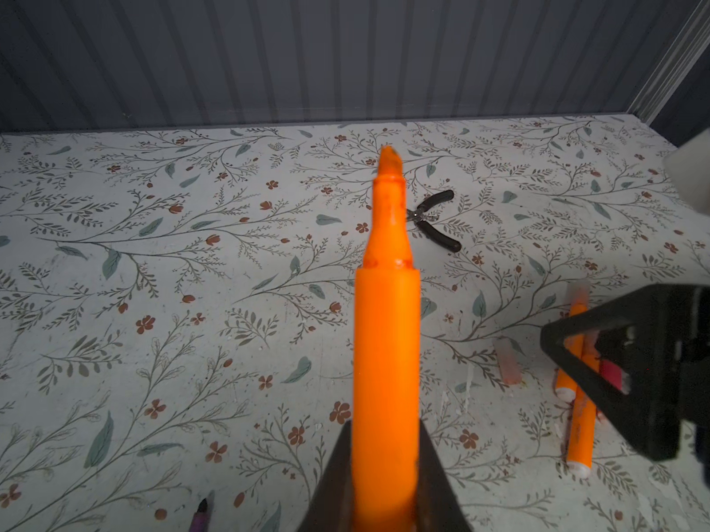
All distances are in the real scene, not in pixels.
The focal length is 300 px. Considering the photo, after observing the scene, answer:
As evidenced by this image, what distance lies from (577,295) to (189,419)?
1.251ft

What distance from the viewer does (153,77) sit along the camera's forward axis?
486mm

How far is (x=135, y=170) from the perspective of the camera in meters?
0.436

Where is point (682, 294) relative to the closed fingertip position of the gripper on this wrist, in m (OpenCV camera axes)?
(0.120, -0.040, 0.012)

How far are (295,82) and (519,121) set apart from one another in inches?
16.12

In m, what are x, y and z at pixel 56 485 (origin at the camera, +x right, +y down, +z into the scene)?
(-0.203, 0.140, 0.224)

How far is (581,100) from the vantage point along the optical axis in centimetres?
58.1

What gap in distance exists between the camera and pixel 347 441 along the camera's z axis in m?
0.082

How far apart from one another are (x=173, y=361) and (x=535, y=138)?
60.0 centimetres

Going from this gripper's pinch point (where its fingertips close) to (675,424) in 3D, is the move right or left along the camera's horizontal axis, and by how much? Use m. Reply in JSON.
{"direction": "right", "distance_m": 0.122}

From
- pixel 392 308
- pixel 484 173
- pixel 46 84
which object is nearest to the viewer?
pixel 392 308

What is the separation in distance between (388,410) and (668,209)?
0.565 meters

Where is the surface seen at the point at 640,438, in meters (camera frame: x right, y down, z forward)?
(0.118, 0.067, 0.113)

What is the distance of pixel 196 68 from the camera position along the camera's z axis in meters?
0.483

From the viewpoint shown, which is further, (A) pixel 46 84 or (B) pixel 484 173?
(A) pixel 46 84

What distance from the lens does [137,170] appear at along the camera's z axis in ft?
1.429

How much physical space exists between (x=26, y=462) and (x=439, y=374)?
310 mm

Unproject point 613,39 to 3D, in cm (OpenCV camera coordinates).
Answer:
(47.2, -38.6, 50.3)

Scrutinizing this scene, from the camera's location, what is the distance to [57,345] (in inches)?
11.24

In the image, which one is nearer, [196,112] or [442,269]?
[442,269]

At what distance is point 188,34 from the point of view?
0.450 metres

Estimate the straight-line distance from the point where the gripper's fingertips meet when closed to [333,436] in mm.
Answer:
162

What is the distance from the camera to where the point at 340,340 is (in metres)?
0.284

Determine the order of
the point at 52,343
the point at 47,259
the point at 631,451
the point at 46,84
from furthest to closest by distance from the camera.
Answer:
the point at 46,84 → the point at 47,259 → the point at 52,343 → the point at 631,451

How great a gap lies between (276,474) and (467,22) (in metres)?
0.613

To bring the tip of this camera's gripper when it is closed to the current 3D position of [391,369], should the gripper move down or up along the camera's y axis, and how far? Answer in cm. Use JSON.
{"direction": "up", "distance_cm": 3.0}

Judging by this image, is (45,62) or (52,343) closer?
(52,343)
